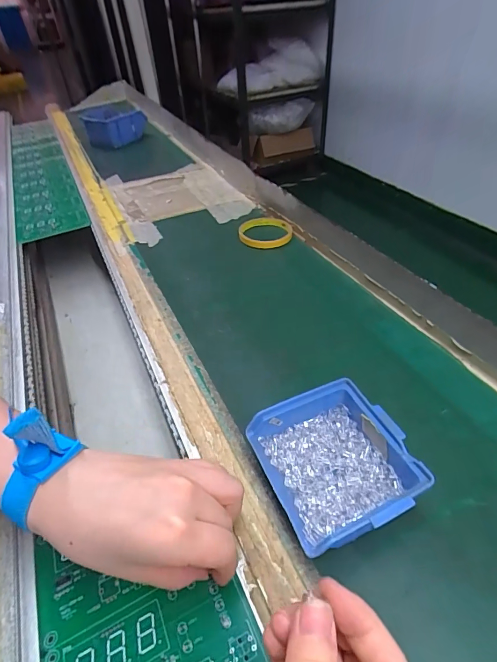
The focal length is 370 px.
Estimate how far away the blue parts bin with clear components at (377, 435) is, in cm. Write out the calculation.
Edges: (307, 392), (376, 528)
True size ≈ 11.4 cm
Apparent size = √((376 − 307)² + (528 − 392)²) = 153 px
Depth = focal length × true size / apparent size = 370 × 11.4 / 153 = 27.6 cm
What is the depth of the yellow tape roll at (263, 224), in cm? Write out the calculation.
Edges: (238, 233), (293, 233)
True size ≈ 8.9 cm
Apparent size = 293 − 238 = 55 px
Depth = focal length × true size / apparent size = 370 × 8.9 / 55 = 59.9 cm
